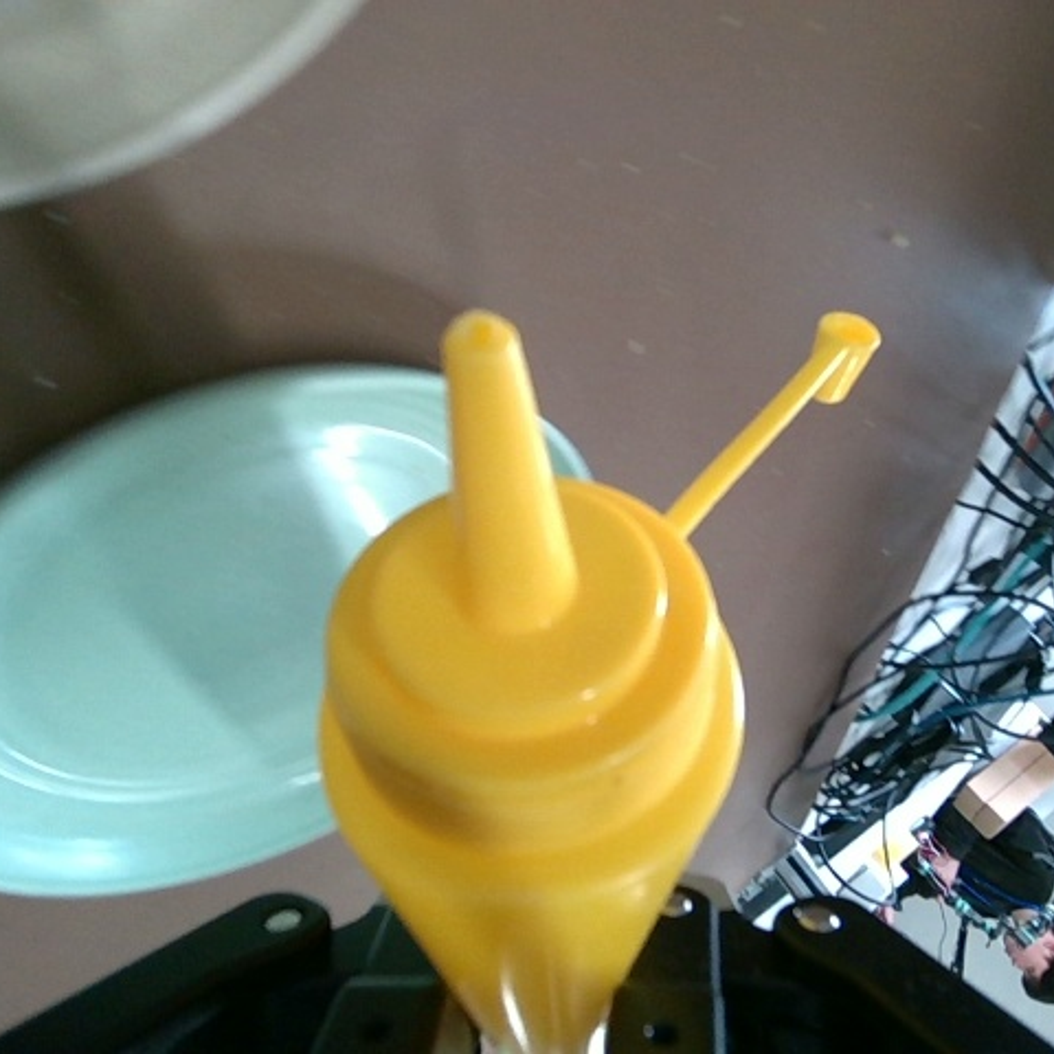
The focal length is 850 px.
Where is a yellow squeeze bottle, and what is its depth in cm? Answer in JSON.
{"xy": [530, 725], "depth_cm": 8.0}
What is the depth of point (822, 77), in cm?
25.8
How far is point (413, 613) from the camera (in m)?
0.084
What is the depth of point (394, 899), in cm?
8.9
